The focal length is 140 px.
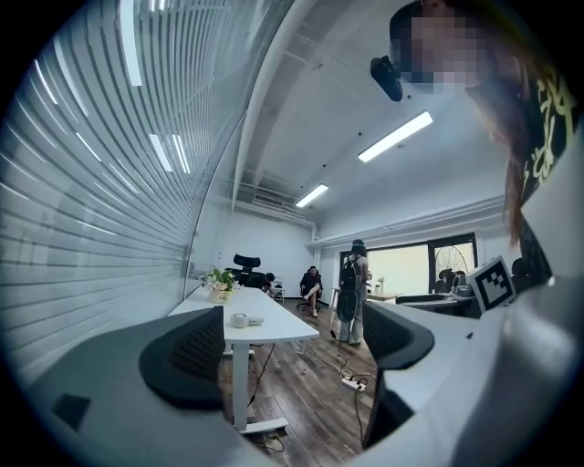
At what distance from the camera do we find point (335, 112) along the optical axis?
1.73 metres

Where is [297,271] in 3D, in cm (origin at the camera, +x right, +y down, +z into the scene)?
(14.6, 129.2, 475.1)

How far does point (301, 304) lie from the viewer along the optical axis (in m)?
3.75

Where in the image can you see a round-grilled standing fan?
(453, 264)

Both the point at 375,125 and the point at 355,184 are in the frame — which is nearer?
the point at 375,125

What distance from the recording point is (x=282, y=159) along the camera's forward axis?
2943 millimetres

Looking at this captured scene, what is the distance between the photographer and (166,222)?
378 millimetres

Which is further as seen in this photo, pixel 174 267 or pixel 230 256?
pixel 230 256

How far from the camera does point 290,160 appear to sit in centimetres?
297.2

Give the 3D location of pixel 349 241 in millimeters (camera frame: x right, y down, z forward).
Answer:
(1654, 190, 3884)

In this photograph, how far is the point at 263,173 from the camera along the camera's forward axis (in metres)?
3.52

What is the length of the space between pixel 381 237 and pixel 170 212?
12.110 ft

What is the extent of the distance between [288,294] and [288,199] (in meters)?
3.25

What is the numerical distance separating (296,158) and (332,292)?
394.7 centimetres

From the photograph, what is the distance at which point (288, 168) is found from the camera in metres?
3.22

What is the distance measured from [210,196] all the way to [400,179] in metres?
3.62

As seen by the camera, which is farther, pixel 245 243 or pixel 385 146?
pixel 245 243

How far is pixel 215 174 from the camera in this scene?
2.766ft
